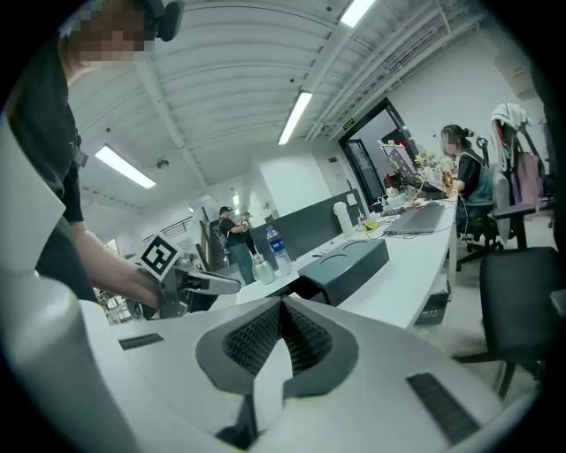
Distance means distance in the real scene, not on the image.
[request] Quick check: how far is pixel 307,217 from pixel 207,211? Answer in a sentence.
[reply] The actual distance between pixel 307,217 and pixel 207,211 is close to 380.7 centimeters.
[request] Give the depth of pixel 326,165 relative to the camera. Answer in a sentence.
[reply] In this image, the depth of pixel 326,165 is roughly 327.2 centimeters.
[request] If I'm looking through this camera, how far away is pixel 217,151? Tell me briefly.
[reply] From the lens, pixel 217,151 is about 239.3 centimeters away.
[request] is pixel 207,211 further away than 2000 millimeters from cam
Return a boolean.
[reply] True
